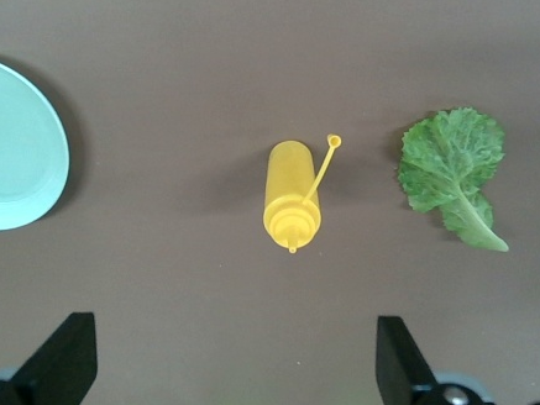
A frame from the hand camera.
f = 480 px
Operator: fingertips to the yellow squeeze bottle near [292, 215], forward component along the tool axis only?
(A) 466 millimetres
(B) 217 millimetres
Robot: B
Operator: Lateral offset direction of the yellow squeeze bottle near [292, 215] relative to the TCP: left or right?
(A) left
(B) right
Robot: B
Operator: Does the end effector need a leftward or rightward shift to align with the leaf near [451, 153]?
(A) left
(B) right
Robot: B
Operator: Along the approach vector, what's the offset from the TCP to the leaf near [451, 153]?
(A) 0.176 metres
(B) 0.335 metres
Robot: B
